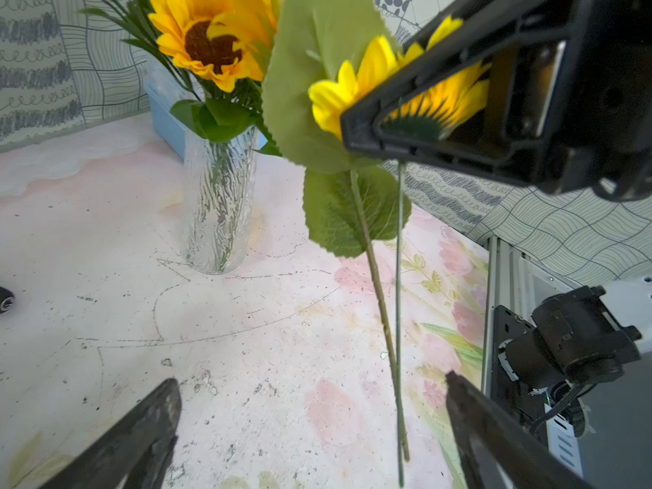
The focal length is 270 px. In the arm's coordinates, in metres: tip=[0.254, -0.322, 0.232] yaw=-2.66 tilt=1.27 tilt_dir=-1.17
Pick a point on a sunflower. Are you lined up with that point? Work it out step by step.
Sunflower: pixel (345, 90)
Spot straight below the gripper: (247, 478)
Gap right in the picture ≈ -0.006 m, ignoring height (the point only appears right of the landing spot because of the viewpoint)
Gap up in the picture ≈ 0.089 m
Picture right, in the arm's axes = (cos(yaw), sin(yaw)) = (cos(-2.66), sin(-2.66)) = (-0.886, -0.463)
Picture up, in the arm's axes = (-sin(yaw), cos(yaw)) = (0.463, -0.886)
Move = gap right × picture right + gap up × picture up = -0.006 × (-0.886, -0.463) + 0.089 × (0.463, -0.886) = (0.047, -0.076) m
Target = tip + move = (0.254, -0.322) + (0.047, -0.076) = (0.301, -0.398) m
Length of the move = √(0.047² + (-0.076)²) = 0.089 m
Lined up (within 0.02 m)? 0.089 ≥ 0.02, so no
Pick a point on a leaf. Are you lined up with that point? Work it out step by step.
Leaf: pixel (335, 212)
Spot straight below the gripper: (247, 478)
Gap right in the picture ≈ 0.007 m
Gap up in the picture ≈ 0.078 m
Picture right, in the arm's axes = (cos(yaw), sin(yaw)) = (cos(-2.66), sin(-2.66)) = (-0.886, -0.463)
Picture up, in the arm's axes = (-sin(yaw), cos(yaw)) = (0.463, -0.886)
Move = gap right × picture right + gap up × picture up = 0.007 × (-0.886, -0.463) + 0.078 × (0.463, -0.886) = (0.030, -0.072) m
Target = tip + move = (0.254, -0.322) + (0.030, -0.072) = (0.284, -0.394) m
Length of the move = √(0.030² + (-0.072)²) = 0.078 m
Lined up (within 0.02 m)? 0.078 ≥ 0.02, so no
